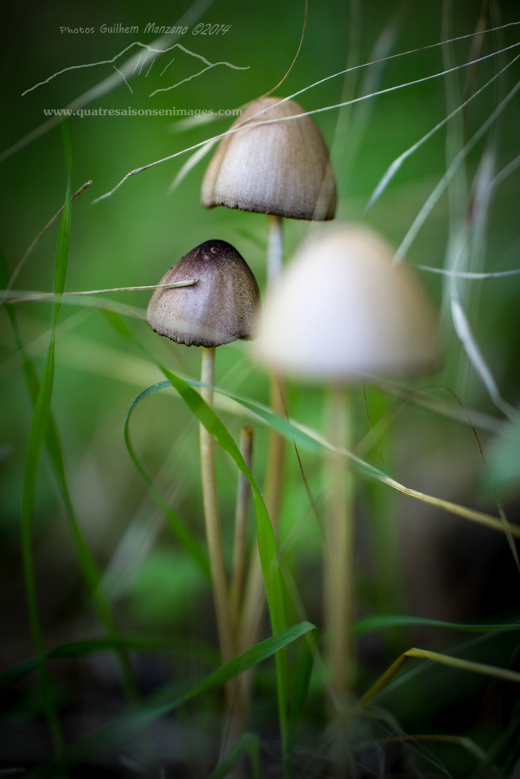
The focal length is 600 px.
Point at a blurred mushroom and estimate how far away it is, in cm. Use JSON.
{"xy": [337, 350], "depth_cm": 8.8}
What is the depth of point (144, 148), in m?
0.17
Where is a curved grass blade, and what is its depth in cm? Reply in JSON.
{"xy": [36, 449], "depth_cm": 11.1}
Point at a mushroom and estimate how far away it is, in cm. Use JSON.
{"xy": [272, 187], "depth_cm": 10.1}
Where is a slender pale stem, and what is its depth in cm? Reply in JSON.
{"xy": [274, 454], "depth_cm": 12.3}
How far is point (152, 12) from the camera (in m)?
0.12
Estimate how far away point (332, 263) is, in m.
0.09
